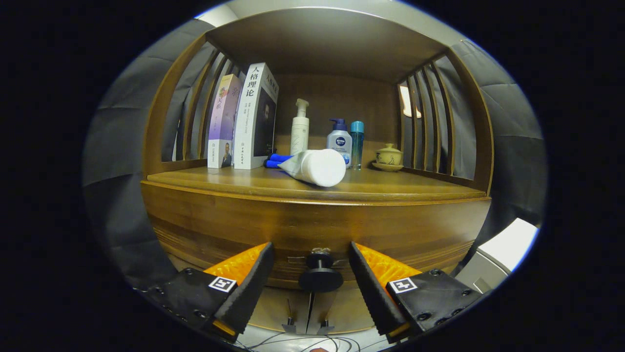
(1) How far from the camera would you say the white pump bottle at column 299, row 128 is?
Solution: 36.1cm
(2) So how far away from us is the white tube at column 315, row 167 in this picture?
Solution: 14.1cm
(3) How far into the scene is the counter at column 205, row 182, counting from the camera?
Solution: 14.1cm
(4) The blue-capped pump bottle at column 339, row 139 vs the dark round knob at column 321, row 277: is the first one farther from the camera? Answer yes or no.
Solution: Yes
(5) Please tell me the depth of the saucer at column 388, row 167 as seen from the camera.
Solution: 37.9cm
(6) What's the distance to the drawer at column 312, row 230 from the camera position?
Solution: 13.9cm
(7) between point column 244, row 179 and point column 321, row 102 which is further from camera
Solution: Point column 321, row 102
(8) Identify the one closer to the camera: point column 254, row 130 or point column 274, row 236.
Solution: Point column 274, row 236
